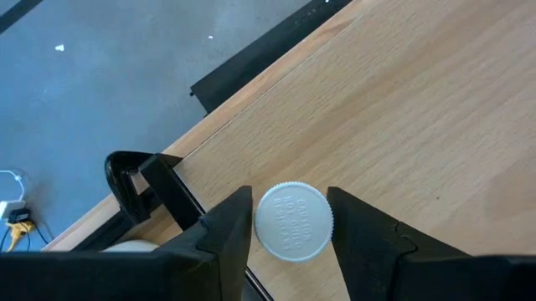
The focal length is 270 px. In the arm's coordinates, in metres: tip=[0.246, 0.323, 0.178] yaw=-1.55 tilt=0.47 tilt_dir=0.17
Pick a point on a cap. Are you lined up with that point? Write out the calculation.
Cap: pixel (292, 219)
Where the gripper would land: (294, 200)
Error right in the image ≈ -0.001 m
Error up in the image ≈ -0.005 m
Image right, in the arm's axes = (cos(yaw), sin(yaw)) = (cos(-1.55), sin(-1.55)) = (0.021, -1.000)
Image up, in the arm's axes = (-sin(yaw), cos(yaw)) = (1.000, 0.021)
Move = error right × image right + error up × image up = -0.001 × (0.021, -1.000) + (-0.005) × (1.000, 0.021) = (-0.005, 0.001) m
Target = tip + move = (0.246, 0.323) + (-0.005, 0.001) = (0.241, 0.324) m
Distance to move = √((-0.005)² + 0.001²) = 0.005 m
Lined up (within 0.02 m)? 0.005 < 0.02, so yes
